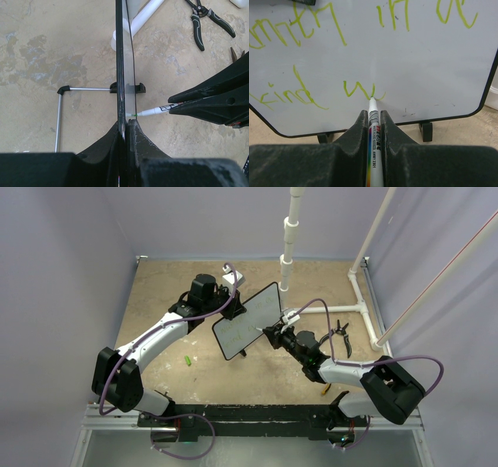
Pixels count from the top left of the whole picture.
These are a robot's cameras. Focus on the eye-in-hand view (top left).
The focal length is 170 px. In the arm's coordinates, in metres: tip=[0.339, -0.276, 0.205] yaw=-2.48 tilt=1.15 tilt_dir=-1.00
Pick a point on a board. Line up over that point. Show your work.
Board: at (124, 58)
Going straight down, the gripper lands at: (113, 135)
Gap right in the image ≈ -0.007 m (measured parallel to the ground, though from here the point appears right of the landing spot)
Gap up in the image ≈ 0.050 m
Image right, in the arm's axes = (cos(yaw), sin(yaw)) = (cos(-2.48), sin(-2.48)) = (-0.789, -0.614)
Image up, in the arm's axes = (-sin(yaw), cos(yaw)) = (0.614, -0.789)
Move = gap right · image right + gap up · image up = -0.007 · (-0.789, -0.614) + 0.050 · (0.614, -0.789) = (0.036, -0.035) m
Target = tip + move = (0.339, -0.276) + (0.036, -0.035) = (0.375, -0.311) m
Length of the move = √(0.036² + (-0.035)²) = 0.050 m
Lined up before the move (within 0.02 m)? 0.050 ≥ 0.02, so no
